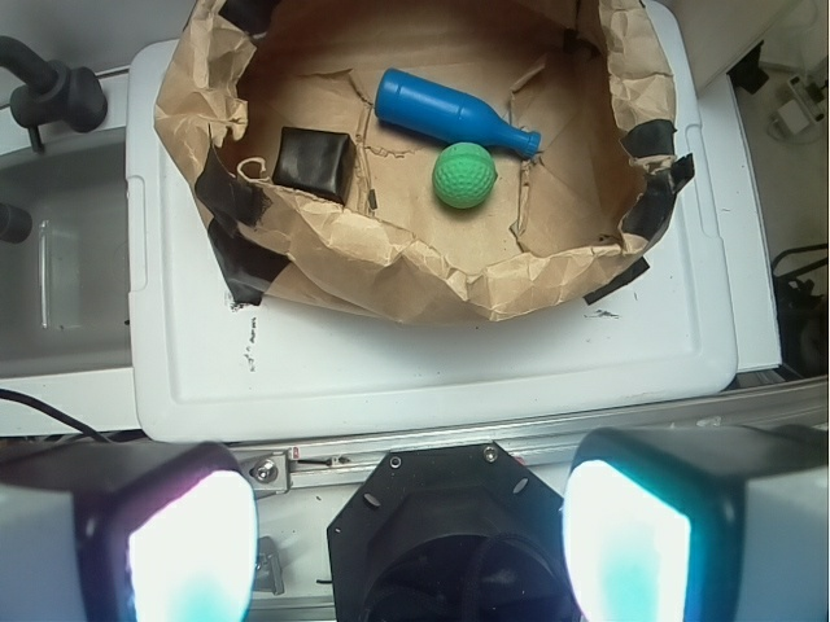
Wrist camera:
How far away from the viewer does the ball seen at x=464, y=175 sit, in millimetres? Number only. 261
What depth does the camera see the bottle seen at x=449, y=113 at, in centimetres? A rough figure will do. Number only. 27
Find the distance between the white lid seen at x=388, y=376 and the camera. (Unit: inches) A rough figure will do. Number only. 11
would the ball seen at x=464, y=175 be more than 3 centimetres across yes
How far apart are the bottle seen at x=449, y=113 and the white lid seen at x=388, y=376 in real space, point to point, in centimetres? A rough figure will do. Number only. 18
